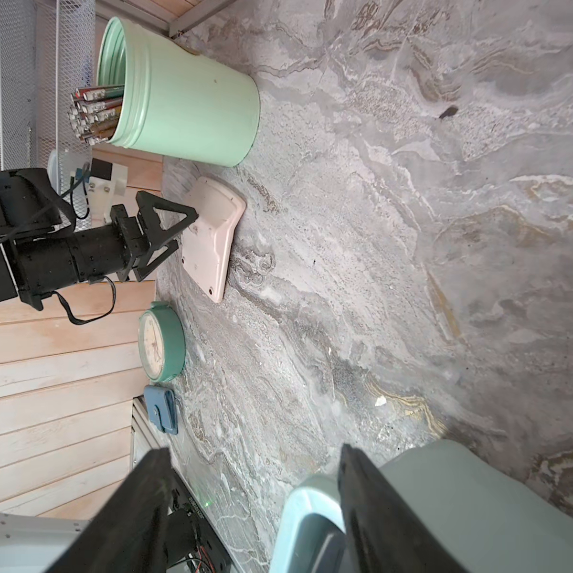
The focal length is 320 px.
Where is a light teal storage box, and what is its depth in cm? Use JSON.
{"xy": [191, 102], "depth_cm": 32.9}
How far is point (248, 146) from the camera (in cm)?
39.7
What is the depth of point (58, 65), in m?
0.441
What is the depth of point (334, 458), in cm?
32.5
